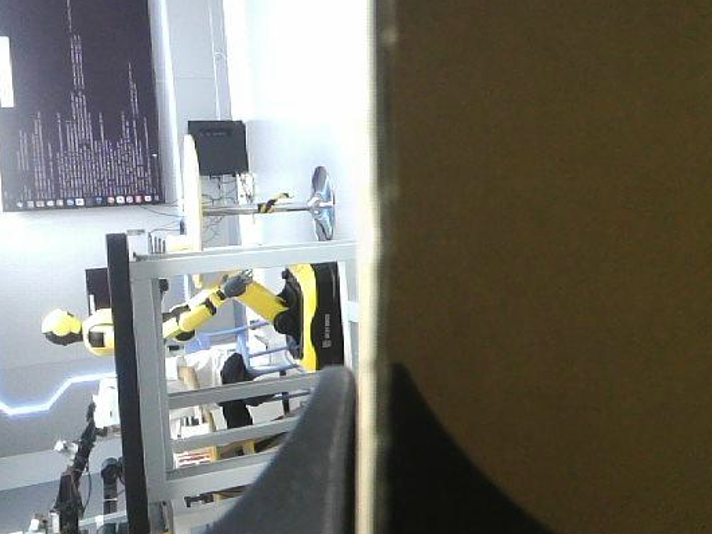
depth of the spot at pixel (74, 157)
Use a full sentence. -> In this image, the depth of the spot at pixel (74, 157) is roughly 502 centimetres.
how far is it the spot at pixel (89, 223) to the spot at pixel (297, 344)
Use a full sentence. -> Going straight from the spot at pixel (89, 223) to the spot at pixel (297, 344) covers 259 centimetres.
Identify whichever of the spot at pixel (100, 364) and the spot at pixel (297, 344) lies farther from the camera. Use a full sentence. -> Comparing the spot at pixel (297, 344) and the spot at pixel (100, 364), the more distant object is the spot at pixel (100, 364).
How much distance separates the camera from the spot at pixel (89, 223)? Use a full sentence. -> The distance from the camera to the spot at pixel (89, 223) is 513 centimetres.
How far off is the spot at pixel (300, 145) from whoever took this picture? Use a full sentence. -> The spot at pixel (300, 145) is at a depth of 379 centimetres.
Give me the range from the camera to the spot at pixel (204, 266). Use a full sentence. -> From where the picture was taken, the spot at pixel (204, 266) is about 162 centimetres away.
